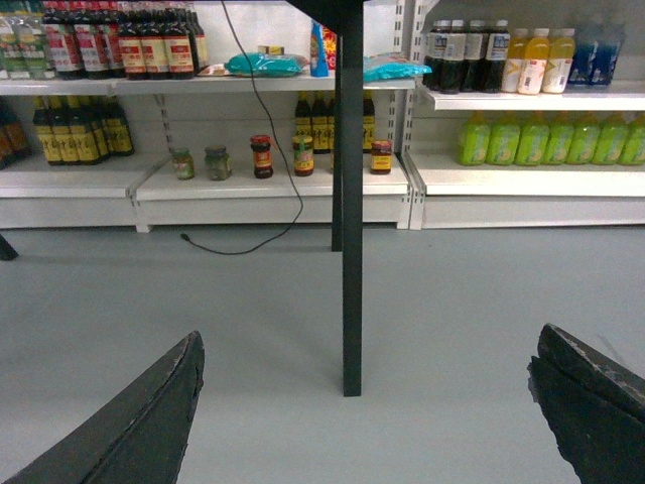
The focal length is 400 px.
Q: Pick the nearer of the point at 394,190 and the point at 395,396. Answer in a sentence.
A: It looks like the point at 395,396 is nearer.
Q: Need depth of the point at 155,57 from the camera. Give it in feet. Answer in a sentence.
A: I'd say 4.0 feet.
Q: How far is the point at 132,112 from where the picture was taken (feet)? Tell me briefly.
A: 5.2 feet or so.
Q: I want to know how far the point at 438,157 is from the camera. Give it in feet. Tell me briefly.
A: Looks like 5.2 feet.
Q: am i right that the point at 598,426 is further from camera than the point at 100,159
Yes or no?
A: No.
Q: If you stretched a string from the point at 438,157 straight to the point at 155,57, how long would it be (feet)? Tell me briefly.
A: Somewhere around 3.4 feet.
